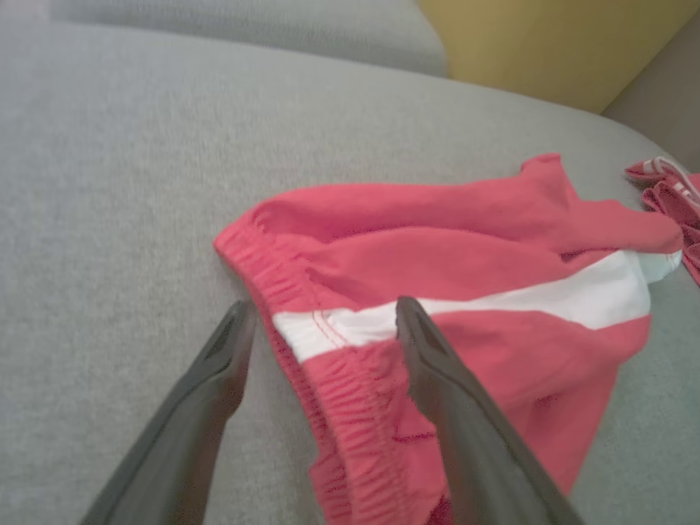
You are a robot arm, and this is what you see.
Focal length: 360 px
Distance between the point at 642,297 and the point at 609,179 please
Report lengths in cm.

about 22.5 cm

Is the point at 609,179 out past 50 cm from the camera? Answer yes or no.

no

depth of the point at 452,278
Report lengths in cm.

about 15.8 cm

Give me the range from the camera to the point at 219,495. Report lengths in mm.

about 113 mm

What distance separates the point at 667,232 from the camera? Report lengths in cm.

about 24.3 cm

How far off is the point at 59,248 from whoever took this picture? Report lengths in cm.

about 14.1 cm

